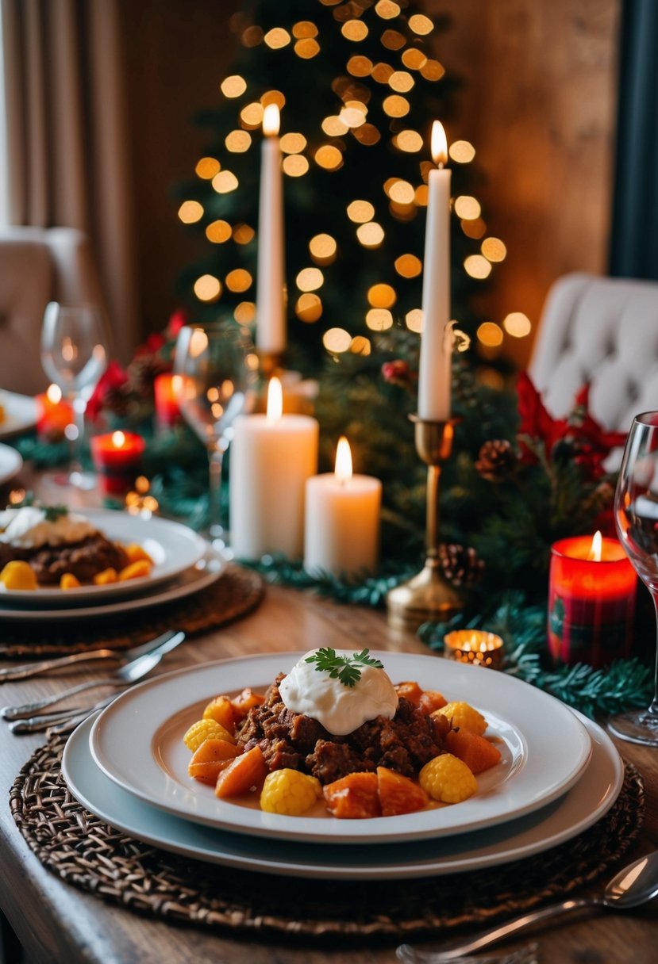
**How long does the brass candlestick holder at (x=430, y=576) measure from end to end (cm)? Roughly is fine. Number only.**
15

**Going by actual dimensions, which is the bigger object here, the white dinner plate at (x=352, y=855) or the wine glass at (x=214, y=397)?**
white dinner plate

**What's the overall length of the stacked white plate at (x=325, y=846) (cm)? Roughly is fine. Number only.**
31

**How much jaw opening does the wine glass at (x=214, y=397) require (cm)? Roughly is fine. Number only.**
6

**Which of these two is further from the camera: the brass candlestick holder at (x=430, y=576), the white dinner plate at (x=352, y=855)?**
brass candlestick holder

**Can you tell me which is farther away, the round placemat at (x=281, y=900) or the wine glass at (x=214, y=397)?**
wine glass

